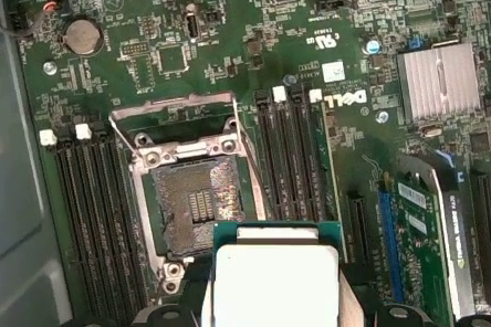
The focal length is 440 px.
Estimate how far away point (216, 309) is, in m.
0.145
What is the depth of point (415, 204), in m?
0.232
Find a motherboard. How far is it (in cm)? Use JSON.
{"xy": [304, 93], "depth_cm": 26.6}
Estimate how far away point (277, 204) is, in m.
0.275
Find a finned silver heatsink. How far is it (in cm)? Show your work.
Pixel: (439, 82)
Edge pixels: (403, 87), (476, 75)
Span in pixels = √((476 − 403)² + (87 − 75)²) = 74 px
Physical span ≈ 4.7 cm
Depth = focal length × physical span / span in pixels = 440 × 4.7 / 74 = 27.9 cm
